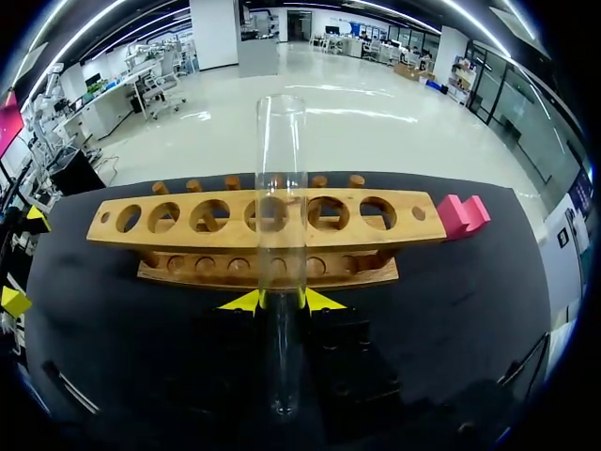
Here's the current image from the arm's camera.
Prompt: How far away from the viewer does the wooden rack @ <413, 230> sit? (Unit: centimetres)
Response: That's 9.3 centimetres.

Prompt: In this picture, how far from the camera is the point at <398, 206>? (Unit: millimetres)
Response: I'd estimate 101 millimetres.

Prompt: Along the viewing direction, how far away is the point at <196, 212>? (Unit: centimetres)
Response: Somewhere near 10.0 centimetres.

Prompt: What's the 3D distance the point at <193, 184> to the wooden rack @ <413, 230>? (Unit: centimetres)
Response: 14.2 centimetres

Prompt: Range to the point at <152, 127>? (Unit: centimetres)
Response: Roughly 189.3 centimetres from the viewpoint.

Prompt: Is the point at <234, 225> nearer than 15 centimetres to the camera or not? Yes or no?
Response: yes

